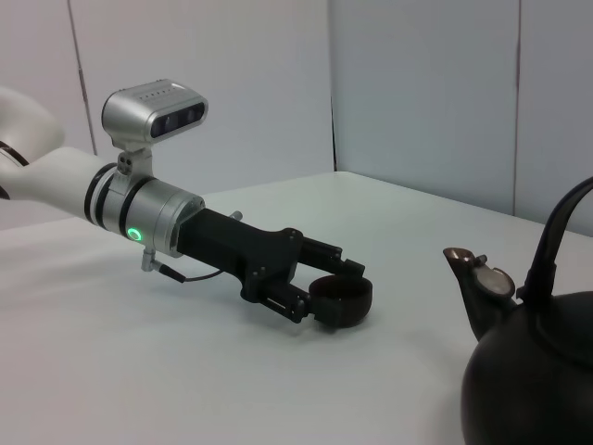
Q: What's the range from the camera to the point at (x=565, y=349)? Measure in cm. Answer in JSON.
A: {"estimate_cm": 21.8}
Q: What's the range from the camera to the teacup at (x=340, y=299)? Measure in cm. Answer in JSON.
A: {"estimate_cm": 42.9}
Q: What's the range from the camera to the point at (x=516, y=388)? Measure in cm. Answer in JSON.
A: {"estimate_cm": 21.9}
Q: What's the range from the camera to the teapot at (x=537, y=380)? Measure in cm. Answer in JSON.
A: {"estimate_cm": 21.5}
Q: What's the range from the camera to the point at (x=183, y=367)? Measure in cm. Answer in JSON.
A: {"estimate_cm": 39.6}
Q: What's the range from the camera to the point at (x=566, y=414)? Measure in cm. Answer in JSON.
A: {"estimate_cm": 20.1}
